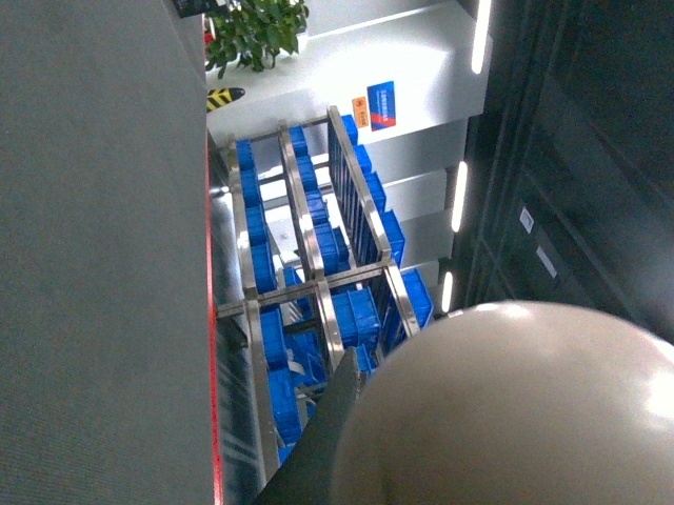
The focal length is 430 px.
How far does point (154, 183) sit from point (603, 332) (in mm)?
674

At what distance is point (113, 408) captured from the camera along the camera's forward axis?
1.274 feet

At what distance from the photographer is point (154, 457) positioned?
435mm

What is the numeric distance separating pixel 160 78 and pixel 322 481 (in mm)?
905

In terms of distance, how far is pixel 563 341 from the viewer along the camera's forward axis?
75 mm

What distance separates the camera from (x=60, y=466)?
306 millimetres

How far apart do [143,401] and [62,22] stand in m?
0.444

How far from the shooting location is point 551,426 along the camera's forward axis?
6.4cm

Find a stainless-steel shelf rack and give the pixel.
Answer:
(317, 264)

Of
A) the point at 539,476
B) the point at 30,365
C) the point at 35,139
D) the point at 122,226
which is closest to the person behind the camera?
the point at 539,476

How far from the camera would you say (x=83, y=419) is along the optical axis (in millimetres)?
343

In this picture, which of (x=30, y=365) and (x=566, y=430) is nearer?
(x=566, y=430)

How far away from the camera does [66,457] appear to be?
0.314 metres

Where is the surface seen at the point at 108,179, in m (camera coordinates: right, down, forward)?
(-0.284, -0.097, 0.501)

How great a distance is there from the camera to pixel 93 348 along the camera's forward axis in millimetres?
381

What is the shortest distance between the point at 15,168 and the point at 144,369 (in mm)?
236

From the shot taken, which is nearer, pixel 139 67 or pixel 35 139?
pixel 35 139

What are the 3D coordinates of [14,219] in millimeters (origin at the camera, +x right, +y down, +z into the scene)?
(-259, -32, 326)
